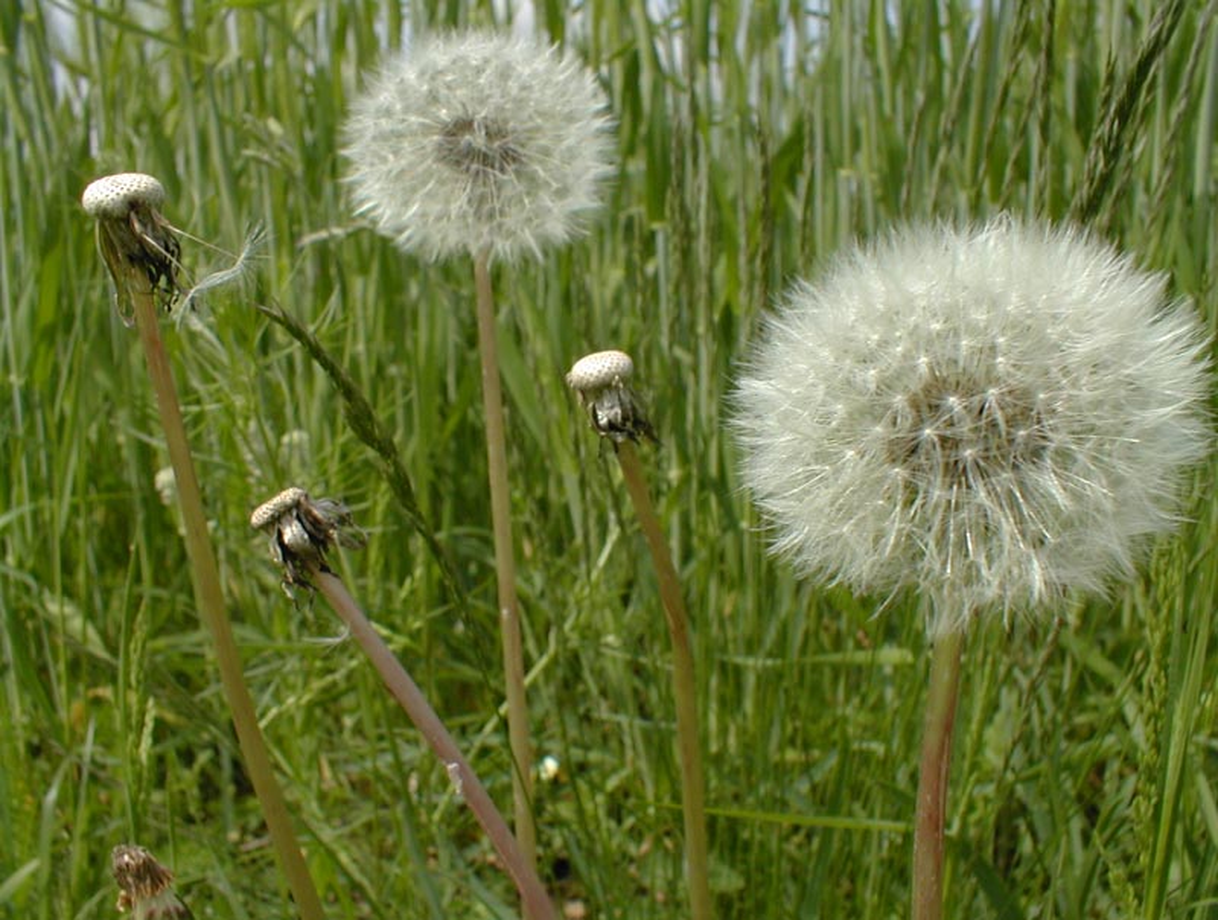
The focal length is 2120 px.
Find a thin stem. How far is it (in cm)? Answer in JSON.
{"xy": [506, 553], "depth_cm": 35.5}
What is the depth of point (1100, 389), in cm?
27.5
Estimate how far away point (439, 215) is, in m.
0.40
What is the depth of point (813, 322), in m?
0.29
